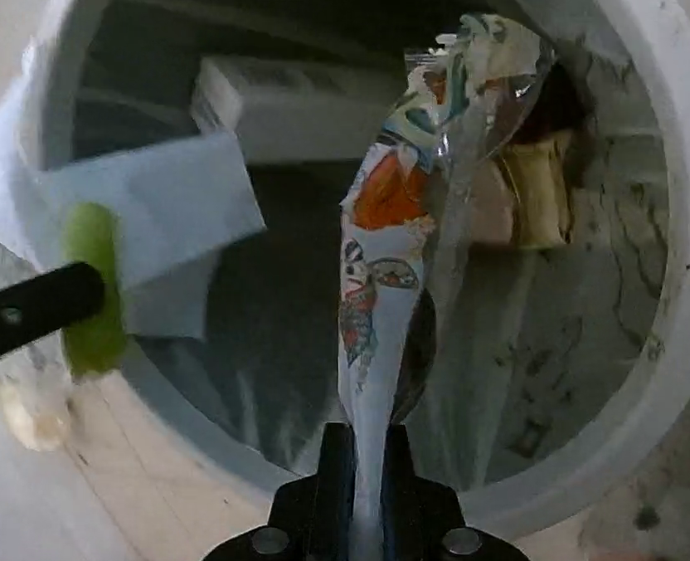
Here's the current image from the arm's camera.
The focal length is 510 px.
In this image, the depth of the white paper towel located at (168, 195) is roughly 0.194 meters.
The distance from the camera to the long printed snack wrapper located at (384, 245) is 0.120 meters.
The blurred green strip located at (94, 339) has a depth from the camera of 0.168 meters.
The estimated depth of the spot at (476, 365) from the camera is 0.201 meters.
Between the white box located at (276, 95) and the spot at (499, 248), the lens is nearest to the white box located at (276, 95).
